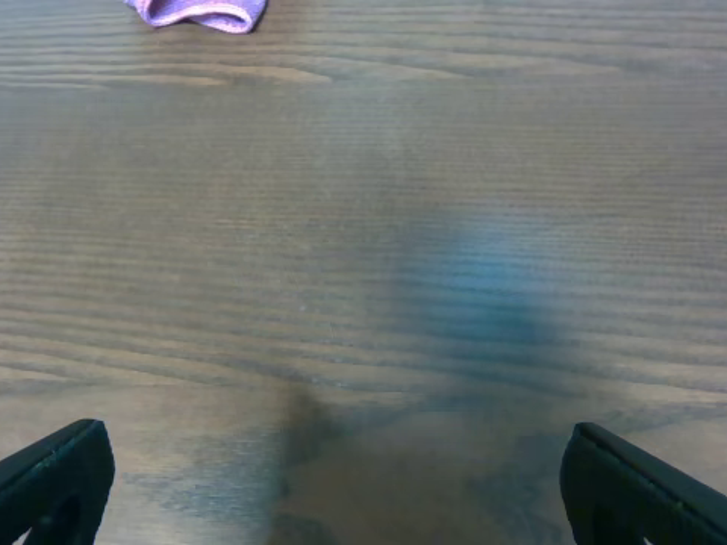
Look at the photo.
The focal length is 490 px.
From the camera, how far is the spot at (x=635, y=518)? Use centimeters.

8 cm

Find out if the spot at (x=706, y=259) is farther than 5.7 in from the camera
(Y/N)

Y

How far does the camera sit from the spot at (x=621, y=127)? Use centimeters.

26 cm

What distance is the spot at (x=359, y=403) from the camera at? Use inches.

7 in

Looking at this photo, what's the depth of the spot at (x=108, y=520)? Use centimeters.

17 cm

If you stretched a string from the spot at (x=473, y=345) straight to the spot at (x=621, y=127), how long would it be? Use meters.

0.15 m

